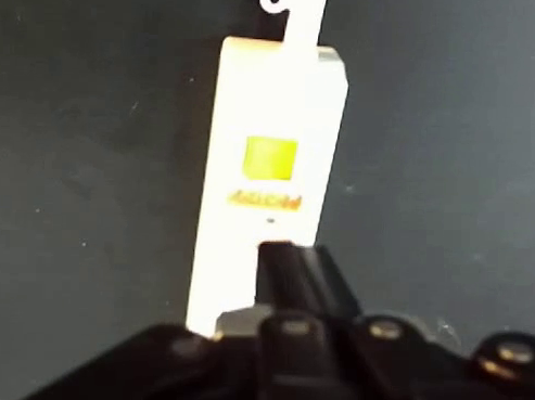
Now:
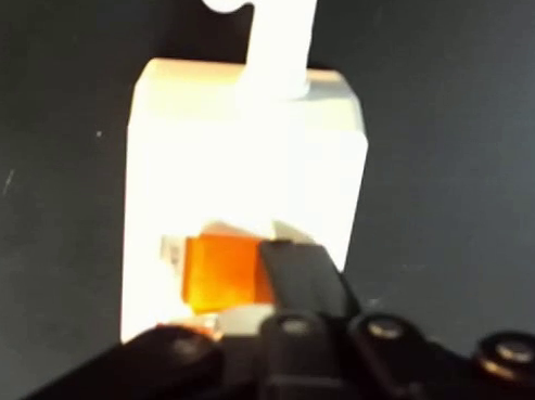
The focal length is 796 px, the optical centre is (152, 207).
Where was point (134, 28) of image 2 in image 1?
[219, 19]
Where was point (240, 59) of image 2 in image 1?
[280, 39]
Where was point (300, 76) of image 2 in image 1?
[313, 50]
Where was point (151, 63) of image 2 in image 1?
[228, 38]
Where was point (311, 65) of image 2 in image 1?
[319, 43]
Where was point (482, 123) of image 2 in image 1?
[416, 81]
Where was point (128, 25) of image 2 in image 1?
[216, 17]
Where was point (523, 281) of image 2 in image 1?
[439, 178]
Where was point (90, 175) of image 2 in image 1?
[185, 105]
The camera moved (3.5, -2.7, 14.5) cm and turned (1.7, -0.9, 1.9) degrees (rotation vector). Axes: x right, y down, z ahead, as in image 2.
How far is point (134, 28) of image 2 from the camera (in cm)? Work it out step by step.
In image 1: (219, 19)
Lens distortion: small
Corrected for the turn = (219, 19) rotated by (-1.7, 0.9, -1.9) degrees = (225, 41)
Disparity in x = 225 − 134 = 91 px
Pixels from centre = 225 − 152 = 73 px
Depth = (focal length × move right − pixels from centre × move ahead) / disparity = (796 × 3.5 − 73 × 14.5) / 91 = (2786 − 1058.5) / 91 = 1727.5 / 91 = 19.0 cm
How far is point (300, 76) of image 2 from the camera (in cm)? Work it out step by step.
In image 1: (313, 50)
Lens distortion: small
Corrected for the turn = (313, 50) rotated by (-1.7, 0.9, -1.9) degrees = (320, 68)
Disparity in x = 320 − 300 = 20 px
Pixels from centre = 320 − 152 = 168 px
Depth = (focal length × move right − pixels from centre × move ahead) / disparity = (796 × 3.5 − 168 × 14.5) / 20 = (2786 − 2436) / 20 = 350 / 20 = 17.5 cm
